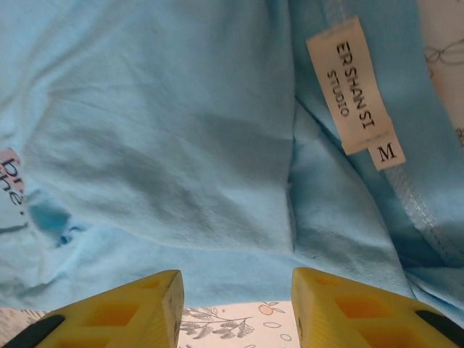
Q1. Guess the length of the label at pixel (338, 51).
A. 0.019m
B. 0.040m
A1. B.

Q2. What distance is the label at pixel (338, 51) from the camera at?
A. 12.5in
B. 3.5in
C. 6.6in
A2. B.

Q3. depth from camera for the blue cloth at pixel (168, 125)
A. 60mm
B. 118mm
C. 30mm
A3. B.

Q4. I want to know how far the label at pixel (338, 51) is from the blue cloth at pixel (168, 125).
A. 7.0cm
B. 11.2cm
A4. A.

